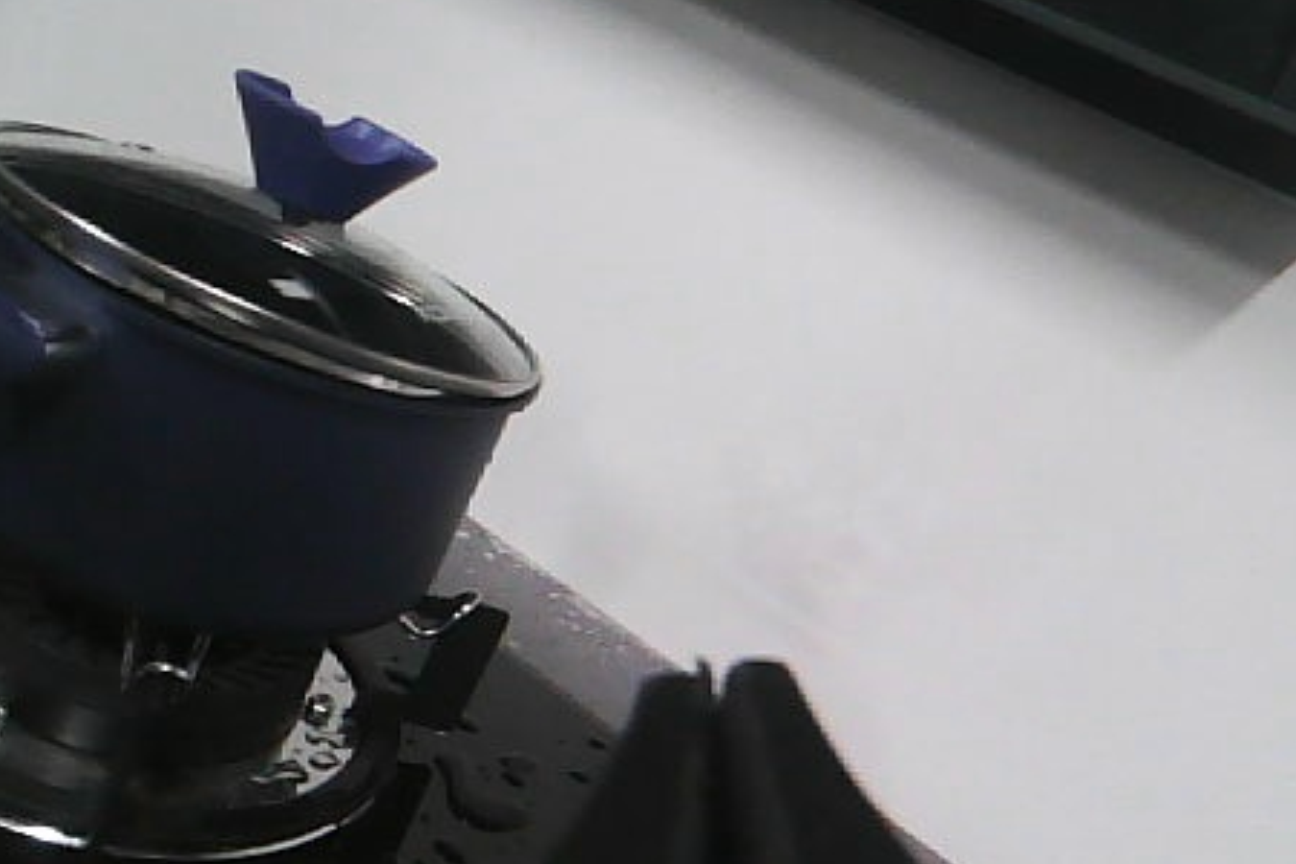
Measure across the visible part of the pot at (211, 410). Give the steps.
Physical size ≈ 16.8 cm
Edges: (72, 134), (328, 631)
Size in pixels = √((328 - 72)² + (631 - 134)²) = 559 px
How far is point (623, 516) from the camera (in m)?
0.69
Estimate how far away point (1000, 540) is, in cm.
61.4
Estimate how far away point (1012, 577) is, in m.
0.61
